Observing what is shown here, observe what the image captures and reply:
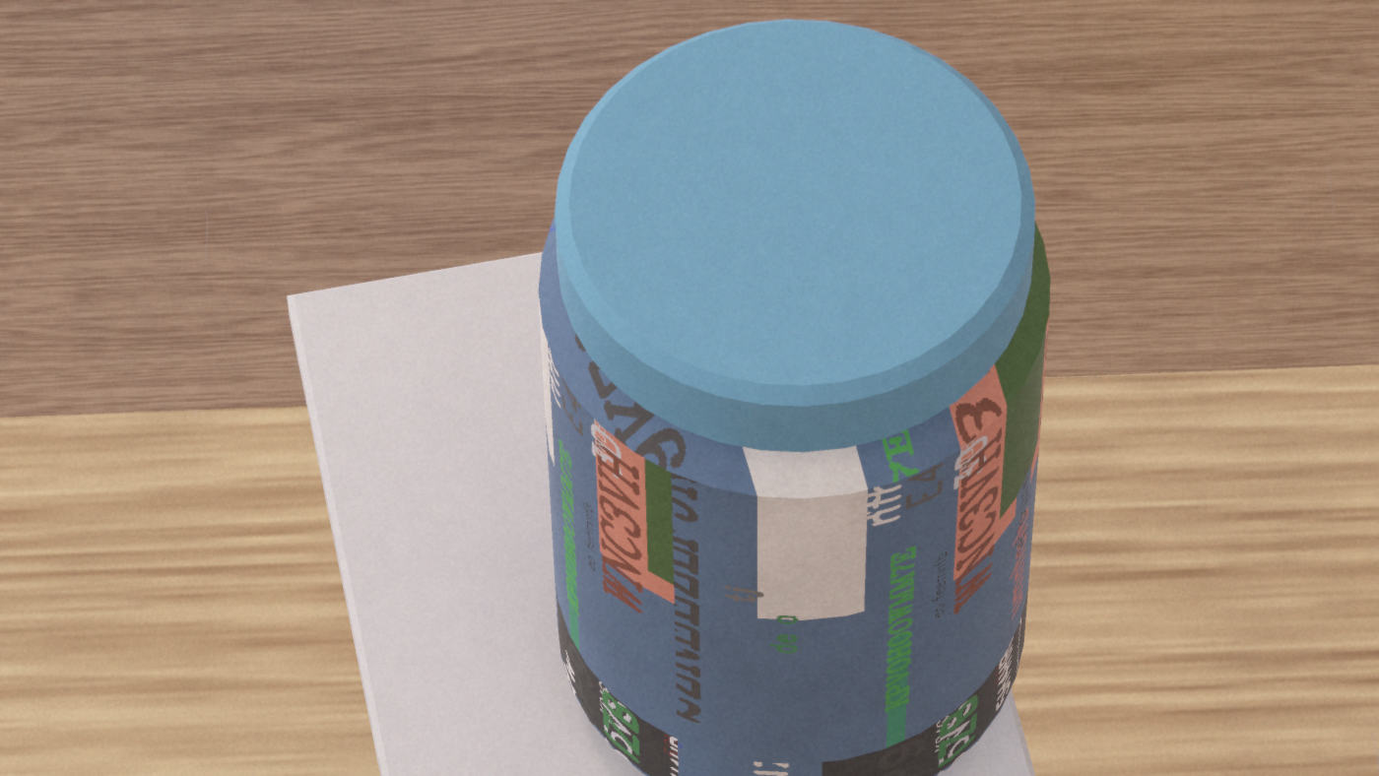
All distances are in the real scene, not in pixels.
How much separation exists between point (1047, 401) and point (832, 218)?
0.476m

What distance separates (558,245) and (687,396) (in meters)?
0.029

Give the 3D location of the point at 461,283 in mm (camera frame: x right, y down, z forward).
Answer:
(-37, -17, 873)

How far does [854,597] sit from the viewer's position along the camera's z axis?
760 millimetres

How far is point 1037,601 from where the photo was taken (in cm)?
118.2

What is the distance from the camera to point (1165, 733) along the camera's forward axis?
1163 millimetres

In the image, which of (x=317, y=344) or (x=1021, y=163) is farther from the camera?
(x=317, y=344)

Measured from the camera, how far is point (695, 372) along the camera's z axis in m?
0.726

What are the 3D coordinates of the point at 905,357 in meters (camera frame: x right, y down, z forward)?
(0.029, -0.004, 0.727)

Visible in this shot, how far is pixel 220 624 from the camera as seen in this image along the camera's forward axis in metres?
1.181

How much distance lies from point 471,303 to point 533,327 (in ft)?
0.036

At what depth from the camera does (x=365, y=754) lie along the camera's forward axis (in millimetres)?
1162

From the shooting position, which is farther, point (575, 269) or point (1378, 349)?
point (1378, 349)

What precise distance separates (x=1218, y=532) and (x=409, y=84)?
1.035 metres

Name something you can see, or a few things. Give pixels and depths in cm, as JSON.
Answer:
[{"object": "jar", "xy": [793, 406], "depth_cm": 72.5}]

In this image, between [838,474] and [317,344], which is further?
[317,344]

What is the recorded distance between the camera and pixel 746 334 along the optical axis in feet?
2.392

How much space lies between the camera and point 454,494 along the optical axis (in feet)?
2.789
